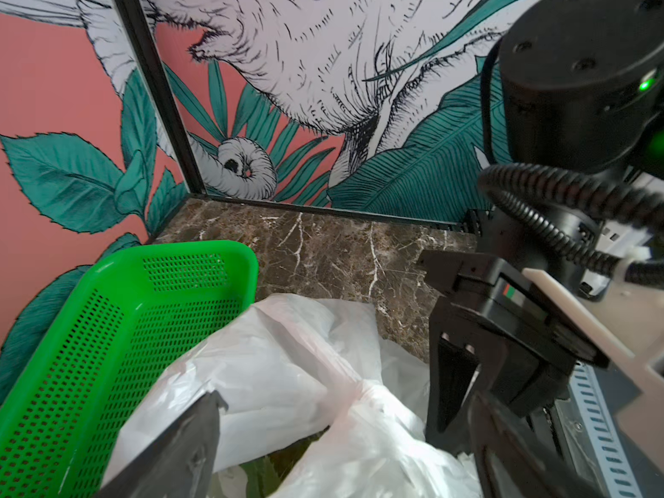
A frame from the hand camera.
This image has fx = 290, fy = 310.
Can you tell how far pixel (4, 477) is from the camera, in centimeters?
~31.2 cm
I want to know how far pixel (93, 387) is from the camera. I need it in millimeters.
~425 mm
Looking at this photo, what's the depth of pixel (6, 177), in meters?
~0.417 m
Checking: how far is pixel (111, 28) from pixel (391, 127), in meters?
~0.549 m
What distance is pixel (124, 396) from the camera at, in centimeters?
~42.7 cm
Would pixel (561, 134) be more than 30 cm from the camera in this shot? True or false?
False
